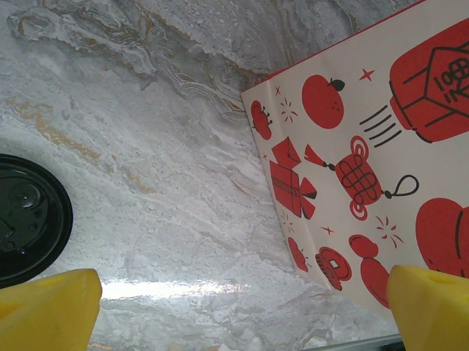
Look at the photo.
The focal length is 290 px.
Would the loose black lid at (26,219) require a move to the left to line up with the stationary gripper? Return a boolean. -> false
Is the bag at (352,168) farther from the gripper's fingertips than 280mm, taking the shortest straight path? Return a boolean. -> false
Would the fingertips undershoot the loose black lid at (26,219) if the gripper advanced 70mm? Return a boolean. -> true
